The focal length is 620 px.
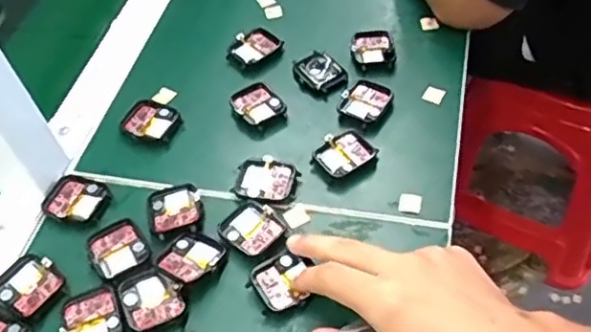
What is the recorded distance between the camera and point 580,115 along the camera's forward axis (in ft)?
3.036

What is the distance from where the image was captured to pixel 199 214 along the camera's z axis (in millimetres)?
456

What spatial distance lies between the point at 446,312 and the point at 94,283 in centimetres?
23.7

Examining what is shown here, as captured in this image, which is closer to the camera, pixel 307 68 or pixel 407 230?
pixel 407 230

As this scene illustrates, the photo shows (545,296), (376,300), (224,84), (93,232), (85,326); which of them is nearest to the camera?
(376,300)

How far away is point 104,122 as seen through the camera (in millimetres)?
531

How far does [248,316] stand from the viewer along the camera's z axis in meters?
0.411

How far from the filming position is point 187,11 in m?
0.614

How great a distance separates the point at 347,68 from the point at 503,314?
27.1 centimetres

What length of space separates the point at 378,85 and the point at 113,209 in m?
0.234

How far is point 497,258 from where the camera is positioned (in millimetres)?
1319

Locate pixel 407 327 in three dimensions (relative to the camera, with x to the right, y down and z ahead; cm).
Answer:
(6.2, 8.9, 34.0)

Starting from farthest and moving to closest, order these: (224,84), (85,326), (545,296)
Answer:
(545,296), (224,84), (85,326)

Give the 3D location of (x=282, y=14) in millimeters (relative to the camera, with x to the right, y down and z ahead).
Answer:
(-12, -149, 610)

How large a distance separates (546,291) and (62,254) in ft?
3.339

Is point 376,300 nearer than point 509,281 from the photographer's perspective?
Yes

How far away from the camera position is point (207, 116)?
20.66 inches

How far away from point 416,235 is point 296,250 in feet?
0.296

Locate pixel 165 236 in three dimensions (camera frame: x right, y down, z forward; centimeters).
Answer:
(-9.1, 5.0, 44.8)

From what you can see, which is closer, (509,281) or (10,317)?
(10,317)

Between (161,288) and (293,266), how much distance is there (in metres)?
0.089

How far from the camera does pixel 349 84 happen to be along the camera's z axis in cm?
53.1

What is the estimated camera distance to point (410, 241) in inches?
17.35
